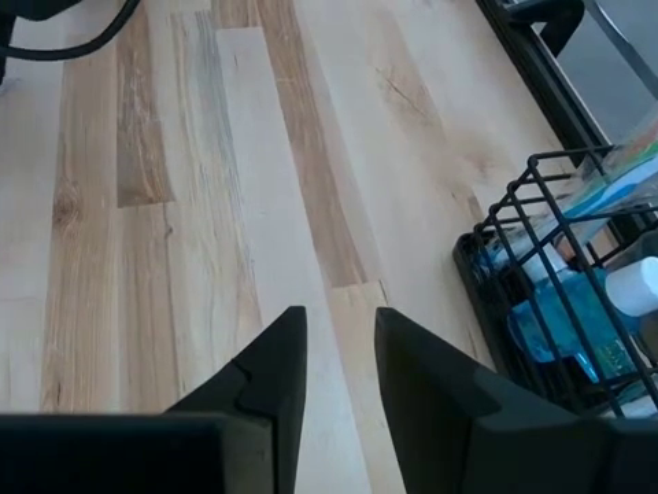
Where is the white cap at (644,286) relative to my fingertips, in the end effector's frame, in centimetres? 14.4 centimetres to the right / 3.0 centimetres down / 8.4 centimetres forward
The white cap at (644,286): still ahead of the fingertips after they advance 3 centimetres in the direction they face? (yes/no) yes
